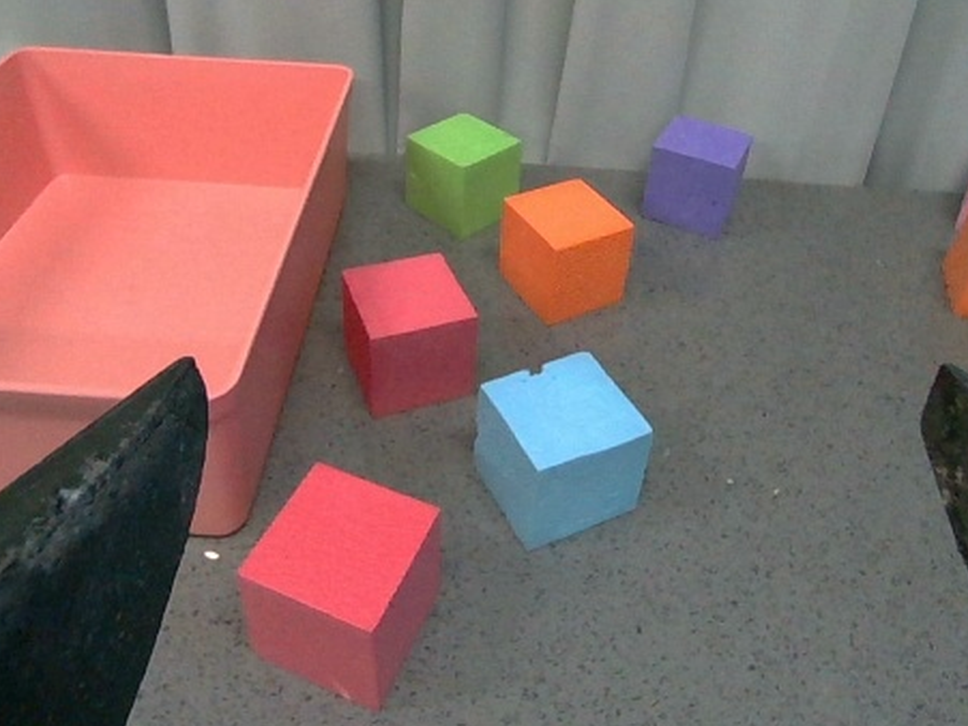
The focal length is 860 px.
The forward offset of the red cube at pixel column 340, row 578 from the gripper's fingertips along the approach axis is 136 millimetres.
The sideways correction needed to align the end effector with the red cube at pixel column 340, row 578 is 63 millimetres left.
Viewed through the wrist-mounted camera, the red cube at pixel column 340, row 578 is displaced vertically from the gripper's boresight by 207 millimetres down.
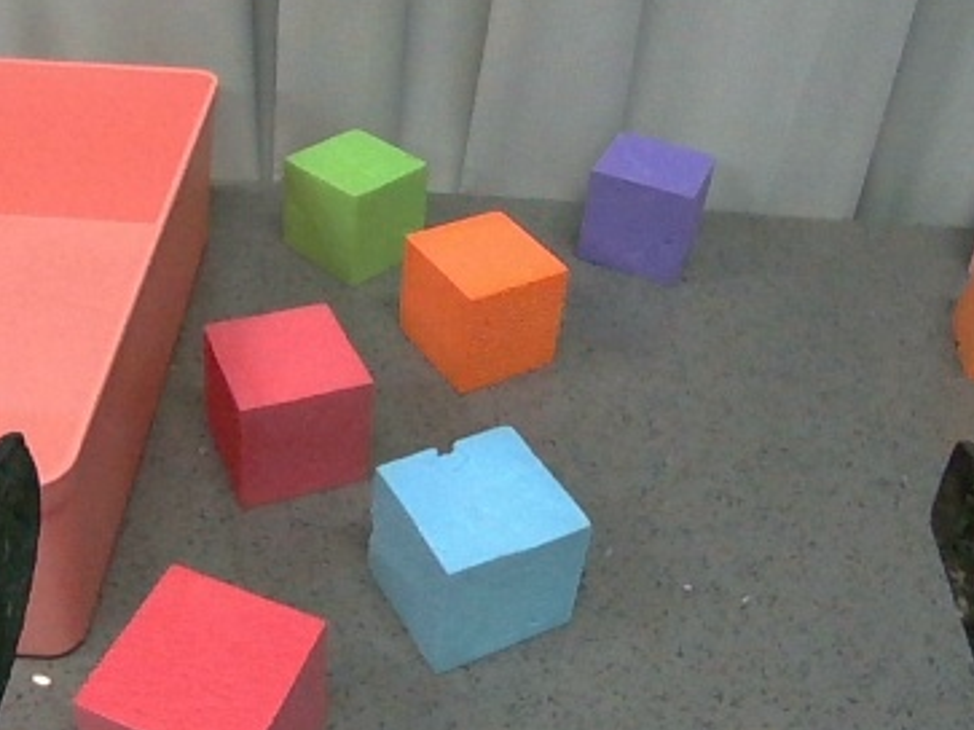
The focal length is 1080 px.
The forward offset of the red cube at pixel column 205, row 701 from the gripper's fingertips along the approach axis is 140 millimetres.
The sideways correction needed to align the end effector with the red cube at pixel column 205, row 701 is 63 millimetres left.
Viewed through the wrist-mounted camera, the red cube at pixel column 205, row 701 is displaced vertically from the gripper's boresight by 208 millimetres down.
